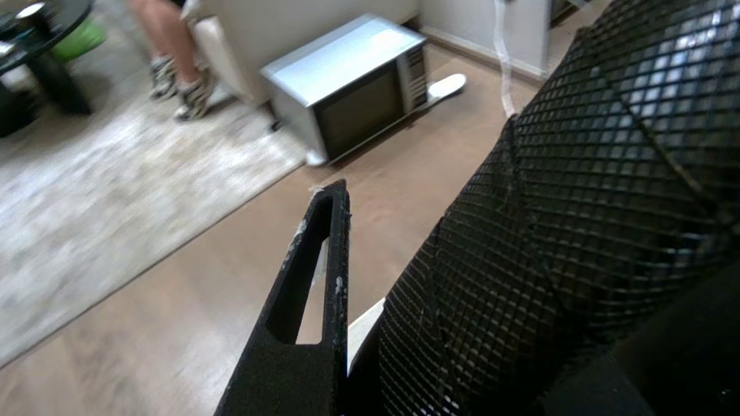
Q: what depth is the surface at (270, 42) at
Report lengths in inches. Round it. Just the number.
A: 65
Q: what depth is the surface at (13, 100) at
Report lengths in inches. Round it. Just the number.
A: 89
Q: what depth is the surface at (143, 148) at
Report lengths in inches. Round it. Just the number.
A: 81
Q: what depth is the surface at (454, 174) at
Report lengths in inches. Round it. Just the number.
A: 61
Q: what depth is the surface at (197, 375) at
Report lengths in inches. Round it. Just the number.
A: 49
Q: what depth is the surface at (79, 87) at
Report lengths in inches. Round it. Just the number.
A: 102
